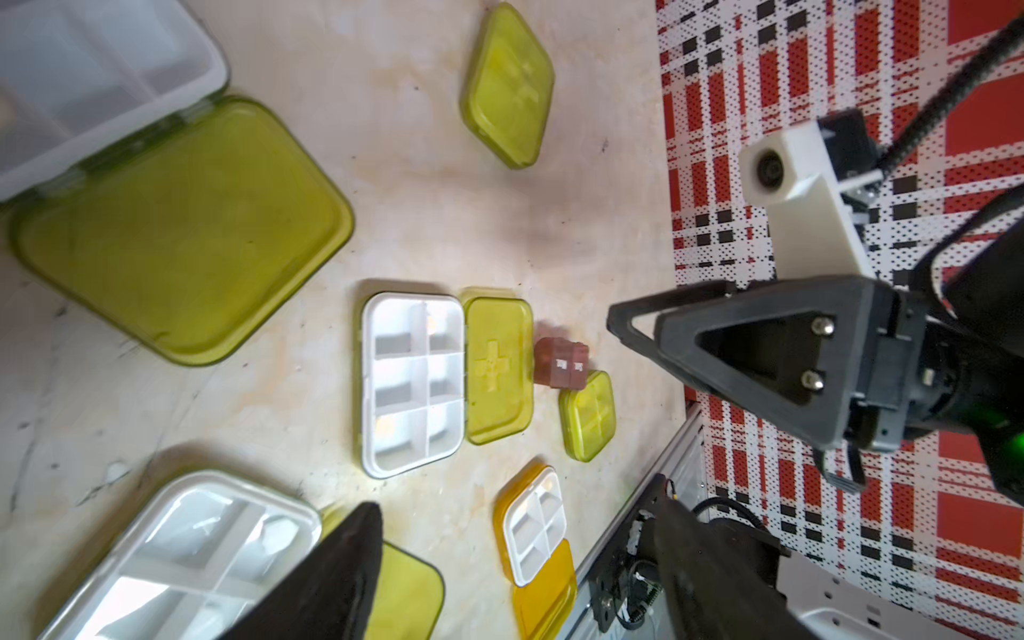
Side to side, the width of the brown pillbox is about 39mm.
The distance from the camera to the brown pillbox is 303mm.
